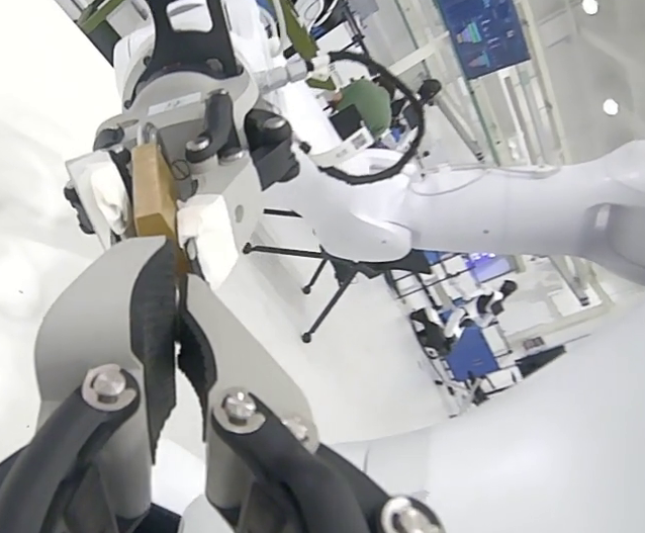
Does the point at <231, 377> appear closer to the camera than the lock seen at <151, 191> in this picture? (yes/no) yes
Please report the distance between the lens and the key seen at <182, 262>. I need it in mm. 125 mm
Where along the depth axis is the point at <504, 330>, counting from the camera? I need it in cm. 568.5 cm
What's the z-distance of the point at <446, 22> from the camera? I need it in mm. 5457 mm
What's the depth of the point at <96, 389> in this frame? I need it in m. 0.073 m
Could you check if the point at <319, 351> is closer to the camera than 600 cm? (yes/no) yes
